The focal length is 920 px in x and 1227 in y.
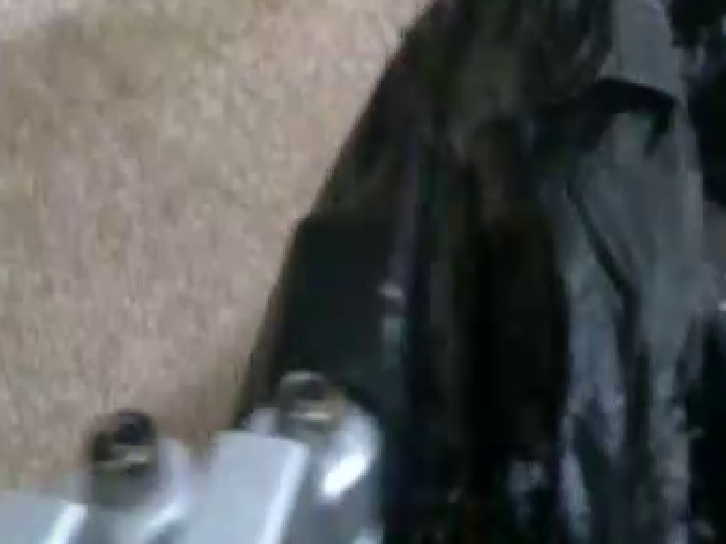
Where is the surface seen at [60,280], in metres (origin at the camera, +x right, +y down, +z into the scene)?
(-0.117, 0.002, 0.371)

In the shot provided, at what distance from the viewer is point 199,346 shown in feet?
1.297

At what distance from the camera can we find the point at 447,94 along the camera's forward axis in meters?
0.125

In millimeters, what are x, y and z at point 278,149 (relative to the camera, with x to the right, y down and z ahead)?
(-41, -47, 467)

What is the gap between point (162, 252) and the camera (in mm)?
403

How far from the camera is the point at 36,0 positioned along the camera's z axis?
41.7 centimetres

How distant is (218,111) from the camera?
454 mm

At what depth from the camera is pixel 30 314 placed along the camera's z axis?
35.7 cm

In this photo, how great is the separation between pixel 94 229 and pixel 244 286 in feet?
0.226

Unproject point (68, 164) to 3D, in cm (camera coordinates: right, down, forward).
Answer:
(-12.1, -3.4, 39.3)

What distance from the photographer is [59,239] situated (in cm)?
37.7

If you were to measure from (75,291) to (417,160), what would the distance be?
27.8cm

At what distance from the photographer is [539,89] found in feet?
0.371

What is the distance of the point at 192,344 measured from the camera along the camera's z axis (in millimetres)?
393
